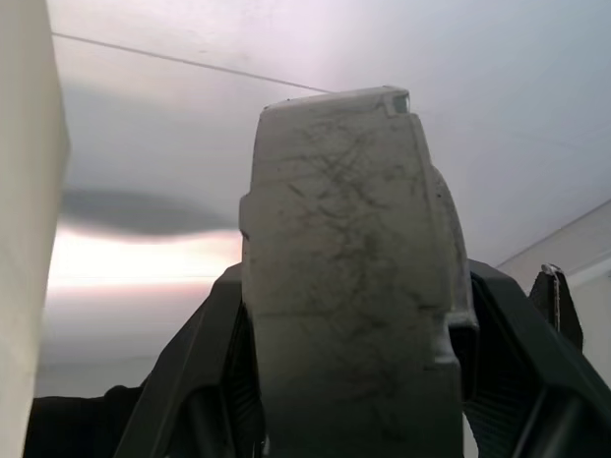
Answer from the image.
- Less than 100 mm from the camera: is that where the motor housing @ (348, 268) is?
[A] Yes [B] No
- [A]
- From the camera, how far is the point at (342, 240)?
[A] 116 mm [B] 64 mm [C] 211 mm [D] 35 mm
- [B]
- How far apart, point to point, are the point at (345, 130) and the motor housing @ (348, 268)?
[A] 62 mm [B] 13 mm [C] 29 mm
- [C]
